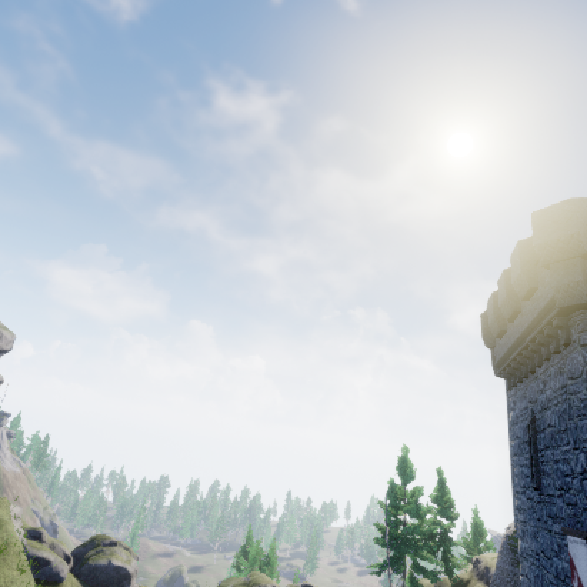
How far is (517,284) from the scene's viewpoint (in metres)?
16.6

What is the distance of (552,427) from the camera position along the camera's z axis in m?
15.7

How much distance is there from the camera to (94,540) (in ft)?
139

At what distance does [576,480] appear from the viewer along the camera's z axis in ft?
44.6

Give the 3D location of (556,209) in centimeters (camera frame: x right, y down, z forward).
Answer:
(800, -269, 1384)

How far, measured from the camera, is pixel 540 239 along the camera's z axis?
1403 centimetres

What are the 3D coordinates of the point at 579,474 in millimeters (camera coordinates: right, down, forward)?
(7944, 4903, 13368)

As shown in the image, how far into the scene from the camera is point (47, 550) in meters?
36.5

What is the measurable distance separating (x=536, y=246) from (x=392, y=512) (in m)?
29.8

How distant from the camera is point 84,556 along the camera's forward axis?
40755 millimetres

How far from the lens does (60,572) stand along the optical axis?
36.7 metres

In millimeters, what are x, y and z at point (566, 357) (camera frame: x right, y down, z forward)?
(8353, 1824, 14368)

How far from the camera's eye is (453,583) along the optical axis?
1640 inches
